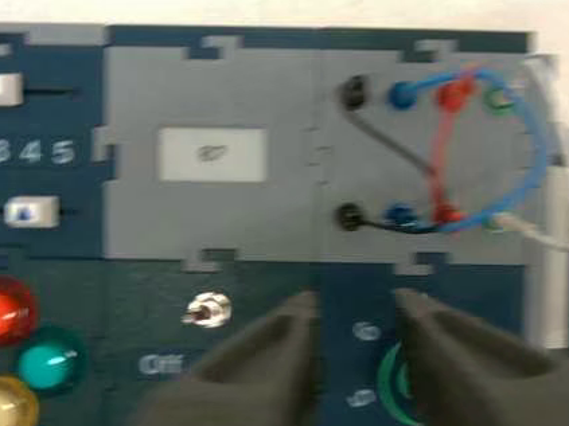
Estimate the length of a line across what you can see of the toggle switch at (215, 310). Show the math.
Physical size ≈ 1.9 cm
Edge pixels: (188, 304), (230, 314)
Size in the image = sqrt((230 - 188)^2 + (314 - 304)^2) = 43 px
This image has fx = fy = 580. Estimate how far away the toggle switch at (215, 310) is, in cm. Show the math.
Distance = focal length * physical size / size in the image = 580 * 1.9 / 43 = 25.6 cm
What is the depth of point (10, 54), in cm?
24.8
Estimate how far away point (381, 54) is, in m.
0.250
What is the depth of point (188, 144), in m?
0.249
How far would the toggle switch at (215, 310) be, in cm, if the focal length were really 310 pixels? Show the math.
Distance = focal length * physical size / size in the image = 310 * 1.9 / 43 = 13.7 cm
